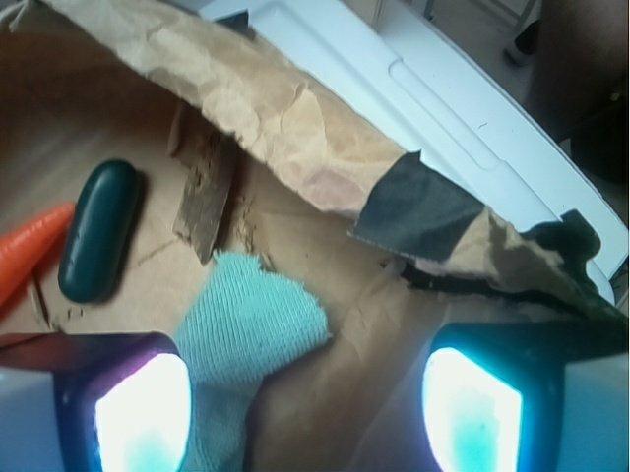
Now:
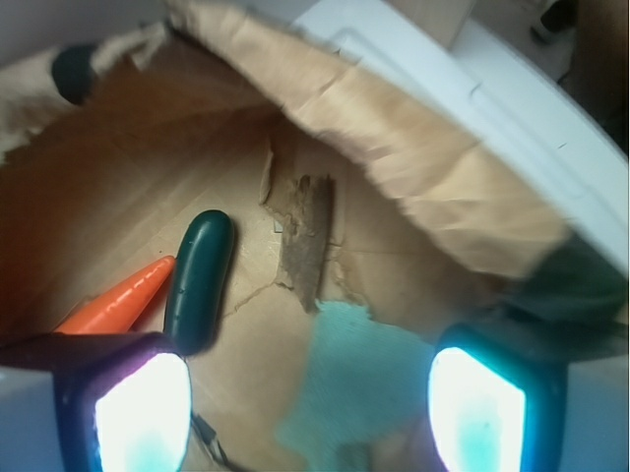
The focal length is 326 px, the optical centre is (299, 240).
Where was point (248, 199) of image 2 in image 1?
[160, 151]
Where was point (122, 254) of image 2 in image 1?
[32, 202]
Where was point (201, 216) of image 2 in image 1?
[103, 165]
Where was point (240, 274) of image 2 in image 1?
[147, 229]
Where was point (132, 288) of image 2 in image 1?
[30, 231]
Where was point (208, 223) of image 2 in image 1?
[109, 172]
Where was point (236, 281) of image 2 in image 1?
[142, 235]
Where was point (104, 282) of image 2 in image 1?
[12, 230]
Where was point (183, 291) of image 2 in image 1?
[80, 236]
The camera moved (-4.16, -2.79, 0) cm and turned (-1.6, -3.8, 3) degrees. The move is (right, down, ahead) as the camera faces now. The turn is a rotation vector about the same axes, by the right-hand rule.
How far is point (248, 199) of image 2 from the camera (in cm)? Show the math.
In image 1: (160, 151)
Lens distortion: small
Without the rotation = (160, 151) rotated by (1.6, 3.8, -3) degrees = (179, 150)
Shift in x = 179 - 248 = -69 px
Pixels from centre = 179 - 299 = -120 px
Depth = (focal length * move right - pixels from centre * move ahead) / shift = (326 * (-4.16) - (-120) * 0) / (-69) = (-1356.16 - 0) / (-69) = -1356.16 / (-69) = 19.7 cm
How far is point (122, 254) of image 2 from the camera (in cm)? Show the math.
In image 1: (32, 202)
Lens distortion: too large to triangulate
Depth ~ 19.2 cm
